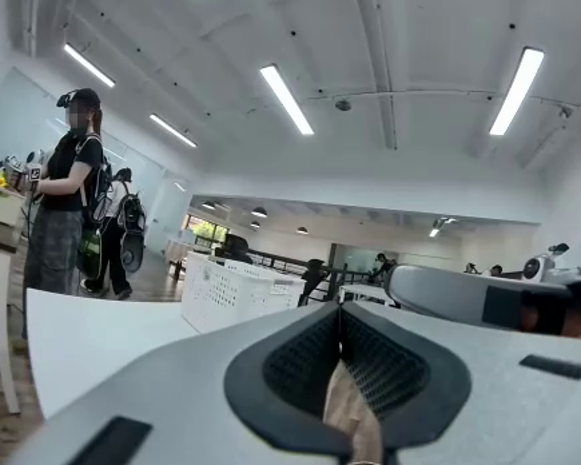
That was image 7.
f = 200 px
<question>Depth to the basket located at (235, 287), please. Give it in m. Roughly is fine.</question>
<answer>About 0.5 m.</answer>
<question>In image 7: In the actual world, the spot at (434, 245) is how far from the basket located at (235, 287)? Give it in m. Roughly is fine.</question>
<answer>Roughly 5.8 m in a straight line.</answer>
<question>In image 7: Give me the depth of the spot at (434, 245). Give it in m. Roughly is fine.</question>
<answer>About 4.7 m from the camera.</answer>
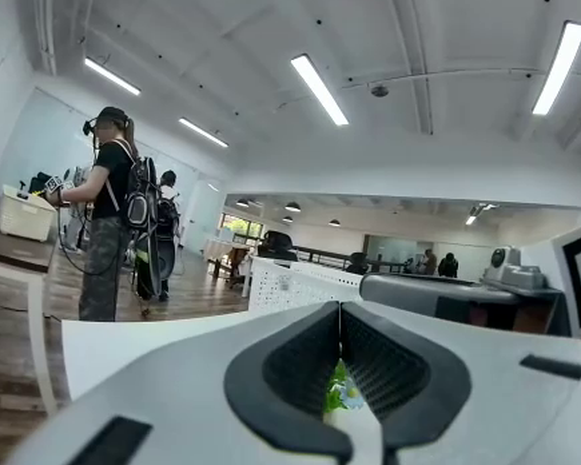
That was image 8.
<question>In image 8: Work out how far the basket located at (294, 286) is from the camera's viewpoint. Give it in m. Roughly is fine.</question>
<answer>It's 0.5 m away.</answer>
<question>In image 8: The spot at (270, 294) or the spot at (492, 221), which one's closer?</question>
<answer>The spot at (270, 294) is nearer the lens.</answer>
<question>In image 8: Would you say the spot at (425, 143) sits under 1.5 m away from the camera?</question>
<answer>No.</answer>
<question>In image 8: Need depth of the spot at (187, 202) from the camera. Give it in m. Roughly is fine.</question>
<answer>The depth is 5.4 m.</answer>
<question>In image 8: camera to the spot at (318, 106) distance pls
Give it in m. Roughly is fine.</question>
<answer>It's about 3.4 m away.</answer>
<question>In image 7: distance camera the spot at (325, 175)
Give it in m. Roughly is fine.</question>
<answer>The depth is 3.9 m.</answer>
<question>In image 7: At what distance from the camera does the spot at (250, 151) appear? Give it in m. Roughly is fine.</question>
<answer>The camera is 5.1 m from the spot at (250, 151).</answer>
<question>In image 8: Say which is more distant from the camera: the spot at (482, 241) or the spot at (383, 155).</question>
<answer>The spot at (482, 241) sits farther back.</answer>
